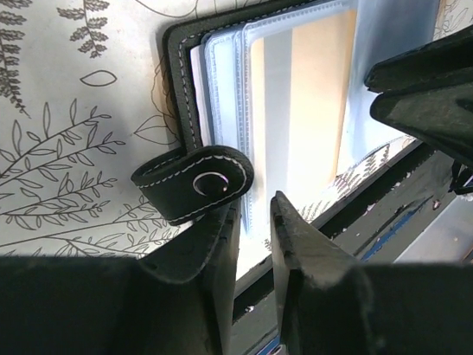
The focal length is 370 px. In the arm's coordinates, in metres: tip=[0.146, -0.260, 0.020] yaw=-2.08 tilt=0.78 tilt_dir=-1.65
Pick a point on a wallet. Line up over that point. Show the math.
Wallet: pixel (268, 62)
Spot straight below the gripper: (249, 195)
Gap right in the picture ~ 0.008 m
Gap up in the picture ~ 0.053 m
Picture right, in the arm's axes = (cos(yaw), sin(yaw)) = (cos(-2.08), sin(-2.08)) = (-0.487, -0.873)
Picture up, in the arm's axes = (-sin(yaw), cos(yaw)) = (0.873, -0.487)
Move = gap right * picture right + gap up * picture up = 0.008 * (-0.487, -0.873) + 0.053 * (0.873, -0.487) = (0.042, -0.033) m
Goal = tip + move = (0.146, -0.260) + (0.042, -0.033) = (0.188, -0.293) m
Distance to move = sqrt(0.042**2 + (-0.033)**2) = 0.053 m
Lined up before the move (within 0.02 m)? 0.053 >= 0.02, so no
